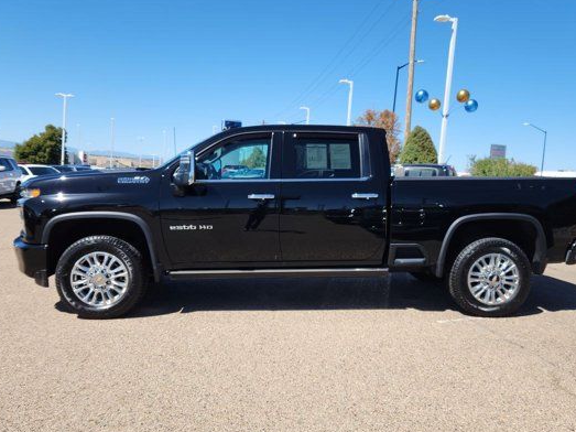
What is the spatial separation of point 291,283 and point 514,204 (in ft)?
9.84

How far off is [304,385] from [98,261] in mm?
2597

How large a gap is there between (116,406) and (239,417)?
0.83 meters

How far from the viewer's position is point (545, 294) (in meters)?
6.06

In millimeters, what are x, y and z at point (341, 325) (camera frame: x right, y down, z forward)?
(540, 1093, 4759)

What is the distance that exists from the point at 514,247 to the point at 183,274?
3.49 metres

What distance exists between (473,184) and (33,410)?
4.33 metres

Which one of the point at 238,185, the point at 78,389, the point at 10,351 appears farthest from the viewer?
the point at 238,185

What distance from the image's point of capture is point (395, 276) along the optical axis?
723 cm

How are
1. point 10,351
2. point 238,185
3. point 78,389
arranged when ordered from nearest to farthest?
point 78,389 → point 10,351 → point 238,185

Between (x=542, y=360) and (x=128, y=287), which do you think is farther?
(x=128, y=287)

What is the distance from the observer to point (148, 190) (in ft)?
15.8

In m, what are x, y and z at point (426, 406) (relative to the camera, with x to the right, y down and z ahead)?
(0.92, 1.26, 3.14)

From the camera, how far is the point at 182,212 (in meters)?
4.80

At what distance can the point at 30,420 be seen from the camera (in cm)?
298

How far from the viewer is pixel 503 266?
16.5ft

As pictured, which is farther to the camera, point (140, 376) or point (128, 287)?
point (128, 287)

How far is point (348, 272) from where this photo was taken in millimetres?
4994

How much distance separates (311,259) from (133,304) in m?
1.87

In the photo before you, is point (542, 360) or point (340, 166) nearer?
point (542, 360)

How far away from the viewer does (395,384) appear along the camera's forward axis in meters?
3.46

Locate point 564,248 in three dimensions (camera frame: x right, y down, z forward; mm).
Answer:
(2996, 352, 5106)

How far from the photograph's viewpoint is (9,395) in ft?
10.8
